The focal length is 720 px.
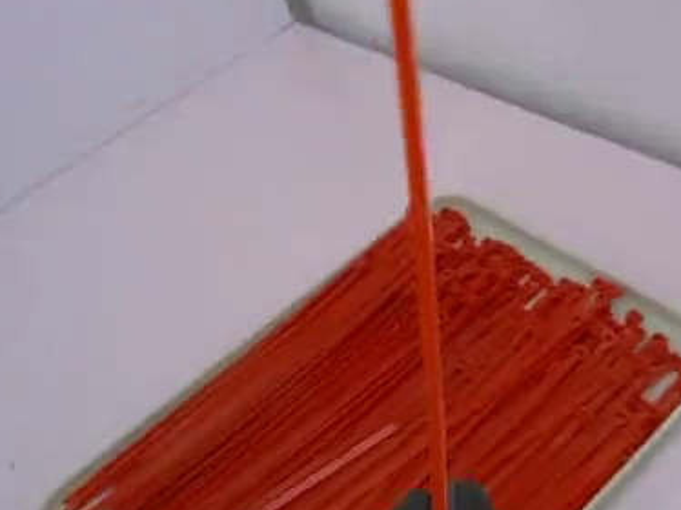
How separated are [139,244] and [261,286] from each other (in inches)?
6.15

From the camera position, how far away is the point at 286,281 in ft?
1.871

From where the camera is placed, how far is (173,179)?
0.733m

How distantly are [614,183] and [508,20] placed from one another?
18.1 cm

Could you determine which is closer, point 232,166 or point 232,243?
point 232,243

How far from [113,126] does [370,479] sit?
22.06 inches

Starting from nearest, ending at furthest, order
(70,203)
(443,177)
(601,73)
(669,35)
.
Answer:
(669,35) → (601,73) → (443,177) → (70,203)

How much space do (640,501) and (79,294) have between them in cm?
49.0

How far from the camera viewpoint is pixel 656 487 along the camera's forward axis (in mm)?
358

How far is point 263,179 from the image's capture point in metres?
0.682

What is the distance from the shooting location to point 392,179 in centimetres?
61.9

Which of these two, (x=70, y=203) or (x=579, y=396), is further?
(x=70, y=203)

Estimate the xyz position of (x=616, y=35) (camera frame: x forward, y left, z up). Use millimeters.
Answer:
(518, -208, 166)

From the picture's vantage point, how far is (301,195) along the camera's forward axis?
646mm

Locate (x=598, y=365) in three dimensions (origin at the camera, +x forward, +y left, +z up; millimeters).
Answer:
(409, -153, -66)

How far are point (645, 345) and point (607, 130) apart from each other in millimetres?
241

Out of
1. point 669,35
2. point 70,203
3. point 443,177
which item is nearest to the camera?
point 669,35

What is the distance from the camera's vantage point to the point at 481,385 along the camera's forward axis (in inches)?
16.94

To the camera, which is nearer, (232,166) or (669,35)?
(669,35)

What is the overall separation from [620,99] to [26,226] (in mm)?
584

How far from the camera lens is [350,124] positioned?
702 mm

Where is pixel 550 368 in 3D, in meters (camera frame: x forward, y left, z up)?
(0.420, -0.127, -0.069)

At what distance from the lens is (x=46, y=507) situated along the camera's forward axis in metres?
0.486
